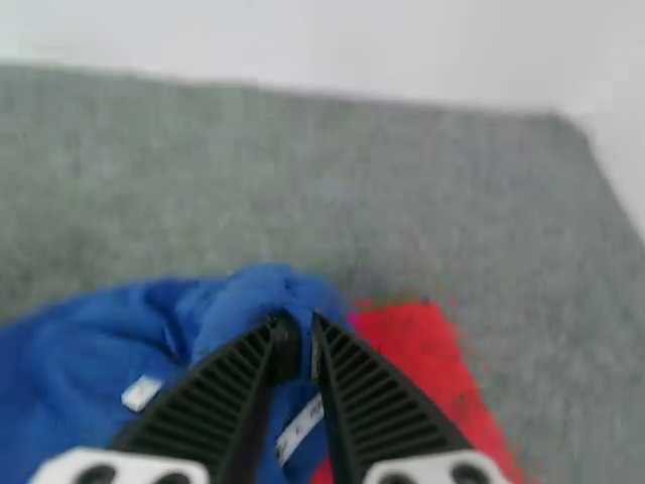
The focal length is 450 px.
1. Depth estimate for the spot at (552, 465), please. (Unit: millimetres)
310 mm
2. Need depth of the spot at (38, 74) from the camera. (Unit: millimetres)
373 mm
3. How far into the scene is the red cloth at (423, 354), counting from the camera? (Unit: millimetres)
306 mm
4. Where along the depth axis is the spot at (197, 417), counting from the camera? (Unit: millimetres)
89 mm
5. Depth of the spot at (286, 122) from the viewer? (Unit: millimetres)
411 mm
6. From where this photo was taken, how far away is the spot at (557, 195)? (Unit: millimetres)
452 mm
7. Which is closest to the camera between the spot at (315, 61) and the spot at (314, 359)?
The spot at (314, 359)
